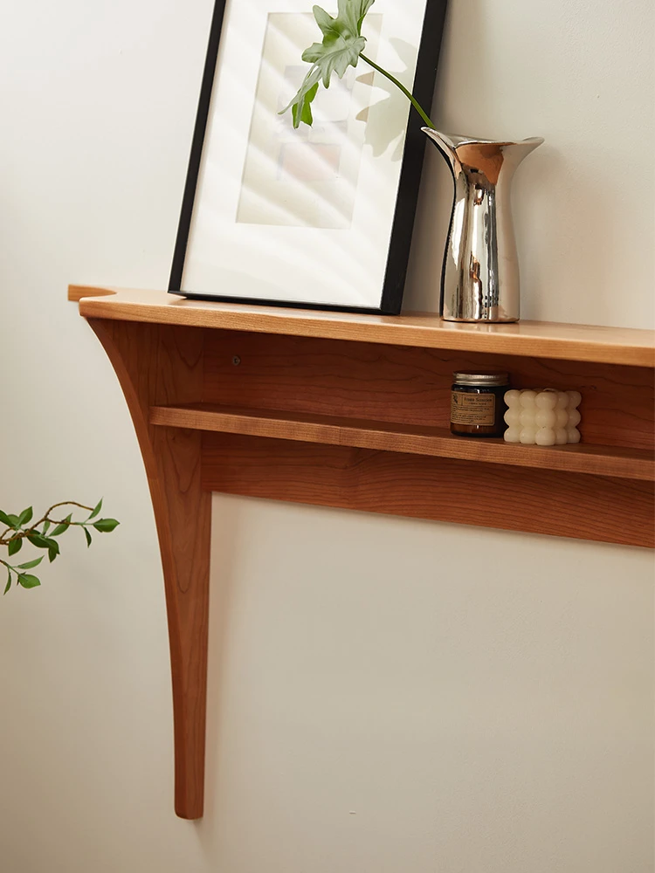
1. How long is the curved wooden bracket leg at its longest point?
0.53 m
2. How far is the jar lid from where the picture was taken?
1.37 m
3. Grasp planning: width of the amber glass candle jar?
0.05 m
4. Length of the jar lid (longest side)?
0.05 m
